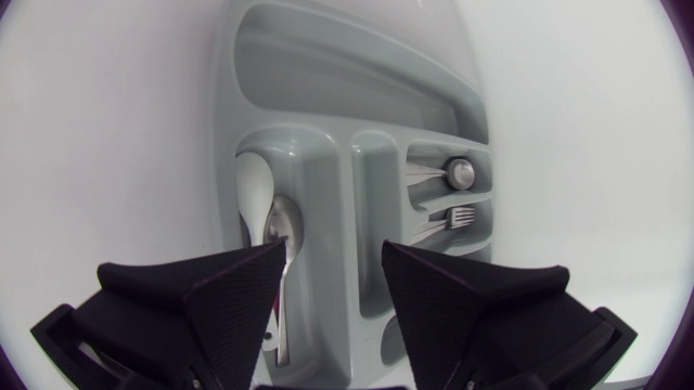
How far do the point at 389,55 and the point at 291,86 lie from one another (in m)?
0.10

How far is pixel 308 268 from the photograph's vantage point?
0.514 feet

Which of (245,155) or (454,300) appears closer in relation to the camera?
(454,300)

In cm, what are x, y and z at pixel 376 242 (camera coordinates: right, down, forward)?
(3.0, 4.5, 18.0)

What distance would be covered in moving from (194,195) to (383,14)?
0.28 m

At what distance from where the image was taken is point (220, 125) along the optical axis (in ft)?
0.33

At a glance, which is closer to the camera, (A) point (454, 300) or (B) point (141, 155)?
(A) point (454, 300)

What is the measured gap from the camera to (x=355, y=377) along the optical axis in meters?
0.14

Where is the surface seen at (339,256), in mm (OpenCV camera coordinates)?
(2, 43, 139)

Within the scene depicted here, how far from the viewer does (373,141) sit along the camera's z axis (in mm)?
163

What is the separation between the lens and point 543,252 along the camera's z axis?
437mm

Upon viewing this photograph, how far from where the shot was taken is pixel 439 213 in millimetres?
288

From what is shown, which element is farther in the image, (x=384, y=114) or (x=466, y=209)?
(x=466, y=209)

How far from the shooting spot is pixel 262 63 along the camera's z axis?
0.483ft

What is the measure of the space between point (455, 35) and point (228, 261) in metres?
0.60

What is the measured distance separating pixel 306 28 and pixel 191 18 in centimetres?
8.0

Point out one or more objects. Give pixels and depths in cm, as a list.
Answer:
- grey plastic drawer organizer (358, 76): 20.8 cm

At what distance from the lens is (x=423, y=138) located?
0.18 m
